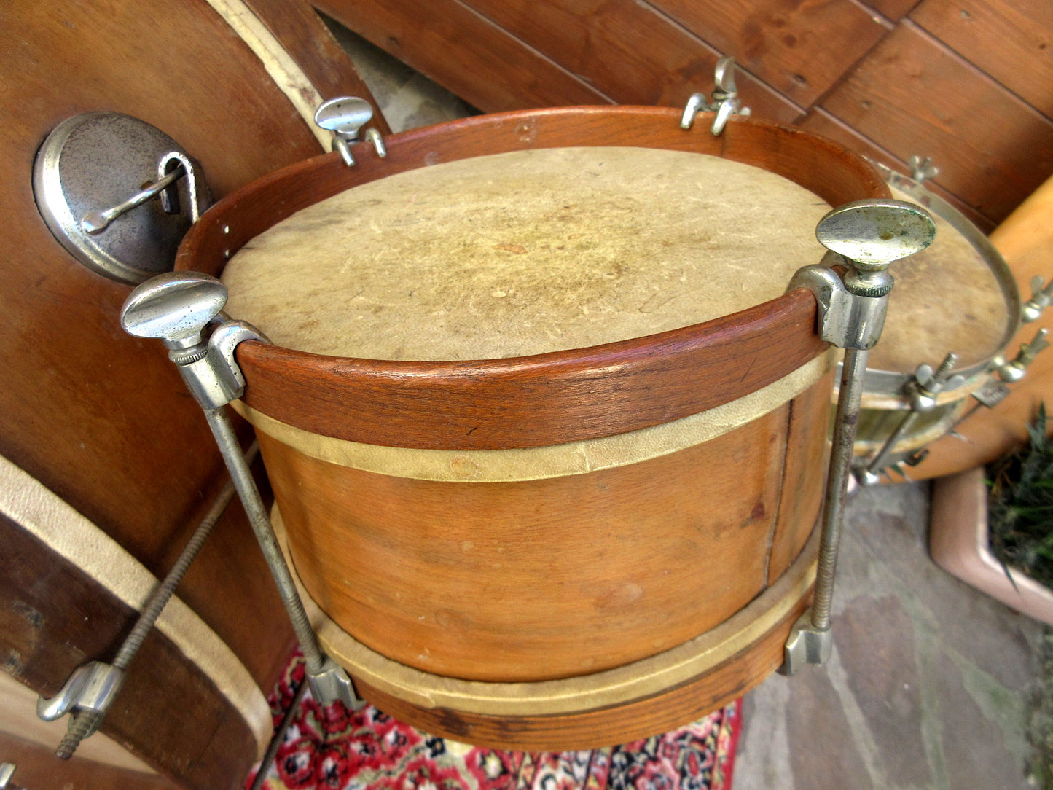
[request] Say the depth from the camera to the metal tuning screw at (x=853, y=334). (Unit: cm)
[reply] Looks like 44.4 cm.
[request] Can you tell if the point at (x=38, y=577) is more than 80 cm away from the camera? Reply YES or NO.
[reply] NO
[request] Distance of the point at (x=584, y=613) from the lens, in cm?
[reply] The depth is 50.5 cm.
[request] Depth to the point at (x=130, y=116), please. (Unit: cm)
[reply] 61.4 cm or so.
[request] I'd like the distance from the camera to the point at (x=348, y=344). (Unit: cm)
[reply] The point at (x=348, y=344) sits about 47.9 cm away.
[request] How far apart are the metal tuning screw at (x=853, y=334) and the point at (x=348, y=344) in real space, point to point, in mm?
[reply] Straight line: 285 mm.
